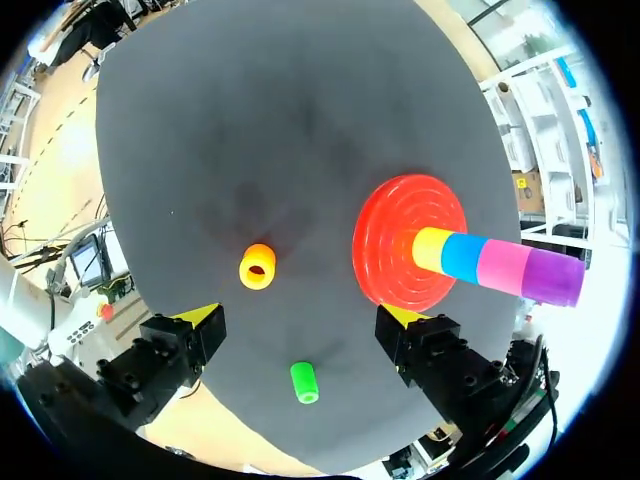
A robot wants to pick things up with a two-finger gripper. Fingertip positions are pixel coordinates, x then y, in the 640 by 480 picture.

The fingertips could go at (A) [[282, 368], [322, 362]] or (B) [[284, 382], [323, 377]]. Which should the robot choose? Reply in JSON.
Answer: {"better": "B", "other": "misses"}

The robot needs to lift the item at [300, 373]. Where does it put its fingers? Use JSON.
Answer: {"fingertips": [[286, 382], [321, 378]]}

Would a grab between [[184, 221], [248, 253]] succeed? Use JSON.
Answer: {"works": false, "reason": "finger_hits_object"}

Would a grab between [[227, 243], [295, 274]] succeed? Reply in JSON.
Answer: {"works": true}

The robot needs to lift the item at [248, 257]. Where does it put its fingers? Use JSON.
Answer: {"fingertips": [[234, 253], [285, 271]]}

